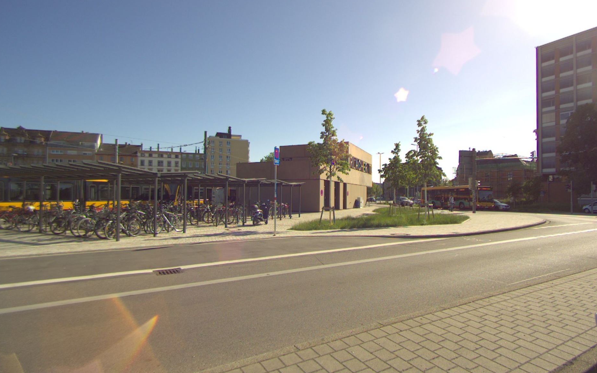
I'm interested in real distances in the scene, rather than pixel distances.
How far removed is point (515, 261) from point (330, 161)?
9777mm

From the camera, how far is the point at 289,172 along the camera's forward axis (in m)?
29.6

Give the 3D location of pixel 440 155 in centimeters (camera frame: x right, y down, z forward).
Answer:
(843, -178, 1880)

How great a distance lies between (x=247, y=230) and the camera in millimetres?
13622

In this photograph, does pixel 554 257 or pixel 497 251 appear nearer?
pixel 554 257

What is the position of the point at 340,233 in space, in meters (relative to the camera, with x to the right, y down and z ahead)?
(1.55, 1.69, 11.78)

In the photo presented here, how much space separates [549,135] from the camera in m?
76.3

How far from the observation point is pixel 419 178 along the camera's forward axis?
18.6 meters

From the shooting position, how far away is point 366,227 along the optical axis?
1456 cm

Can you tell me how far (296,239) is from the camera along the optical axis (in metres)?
10.5

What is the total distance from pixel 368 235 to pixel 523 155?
30888 millimetres

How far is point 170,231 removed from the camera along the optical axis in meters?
12.9

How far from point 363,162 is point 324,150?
29.3 metres

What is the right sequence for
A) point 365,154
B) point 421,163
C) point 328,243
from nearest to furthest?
point 328,243 < point 421,163 < point 365,154

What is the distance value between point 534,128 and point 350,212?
77.3 m

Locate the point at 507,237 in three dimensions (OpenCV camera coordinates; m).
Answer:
(7.20, 1.69, 10.84)

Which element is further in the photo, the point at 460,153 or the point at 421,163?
the point at 460,153

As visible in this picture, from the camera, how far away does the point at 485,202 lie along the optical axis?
38861mm

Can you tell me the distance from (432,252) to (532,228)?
900cm

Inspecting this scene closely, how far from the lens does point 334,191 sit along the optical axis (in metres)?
33.7

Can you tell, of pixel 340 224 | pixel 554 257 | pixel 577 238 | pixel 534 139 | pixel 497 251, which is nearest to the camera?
pixel 554 257

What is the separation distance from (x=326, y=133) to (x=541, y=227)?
35.0ft

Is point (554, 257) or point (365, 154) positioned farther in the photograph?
point (365, 154)
